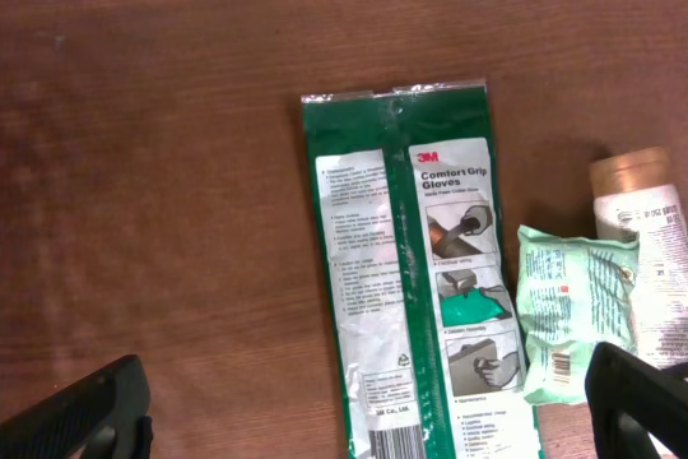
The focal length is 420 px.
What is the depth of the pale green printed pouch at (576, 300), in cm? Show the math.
Physical size: about 11.2 cm
Endpoints: (573, 402), (578, 237)
Apparent size = sqrt((578 - 573)^2 + (402 - 237)^2) = 165 px
Distance from the camera = focal length * physical size / apparent size = 420 * 11.2 / 165 = 28.5 cm
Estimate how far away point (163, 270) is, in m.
0.304
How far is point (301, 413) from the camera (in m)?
0.297
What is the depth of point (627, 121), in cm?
32.7
